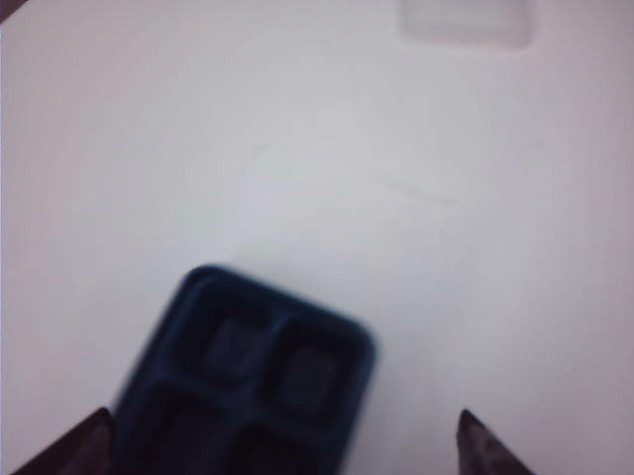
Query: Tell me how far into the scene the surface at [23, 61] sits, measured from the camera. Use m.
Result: The surface at [23, 61] sits about 0.216 m away.
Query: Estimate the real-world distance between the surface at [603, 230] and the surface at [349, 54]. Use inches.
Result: Roughly 5.4 in.
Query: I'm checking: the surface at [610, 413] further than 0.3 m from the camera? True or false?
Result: false
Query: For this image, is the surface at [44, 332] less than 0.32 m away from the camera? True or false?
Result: true
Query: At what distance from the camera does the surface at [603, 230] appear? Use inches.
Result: The camera is 7.2 in from the surface at [603, 230].
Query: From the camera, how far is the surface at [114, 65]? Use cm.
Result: I'd say 21.6 cm.
